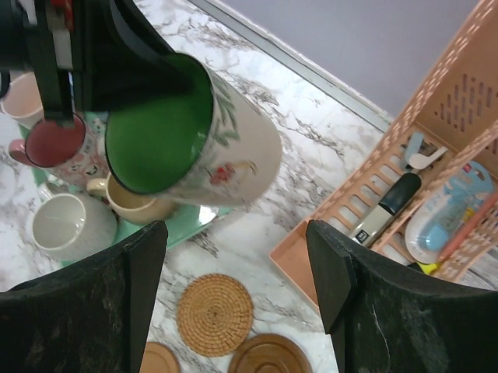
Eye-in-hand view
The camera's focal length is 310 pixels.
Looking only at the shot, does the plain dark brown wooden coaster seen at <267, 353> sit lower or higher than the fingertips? lower
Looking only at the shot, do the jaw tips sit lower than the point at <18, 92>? yes
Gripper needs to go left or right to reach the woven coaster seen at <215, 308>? left
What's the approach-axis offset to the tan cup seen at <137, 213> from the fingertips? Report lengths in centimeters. about 14.8cm
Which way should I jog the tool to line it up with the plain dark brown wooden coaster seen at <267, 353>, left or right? right
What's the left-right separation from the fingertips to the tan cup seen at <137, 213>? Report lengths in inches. left 5.4in
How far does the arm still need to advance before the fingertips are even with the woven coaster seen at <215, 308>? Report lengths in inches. about 2.4in
